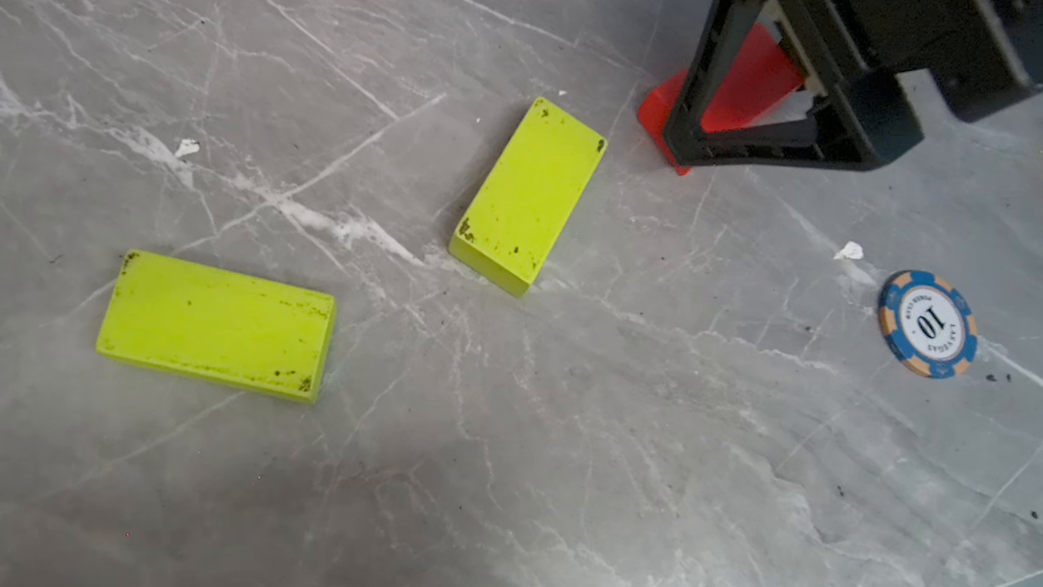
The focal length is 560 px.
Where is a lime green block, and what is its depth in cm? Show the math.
Pixel: (205, 322)
Endpoints: (111, 301), (326, 352)
Size in the image = √((326 - 111)² + (352 - 301)²) = 221 px
Actual size ≈ 6.1 cm
Distance = focal length · actual size / size in the image = 560 · 6.1 / 221 = 15.5 cm
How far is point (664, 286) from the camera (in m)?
0.20
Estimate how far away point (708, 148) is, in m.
0.19
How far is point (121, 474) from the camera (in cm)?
16.2
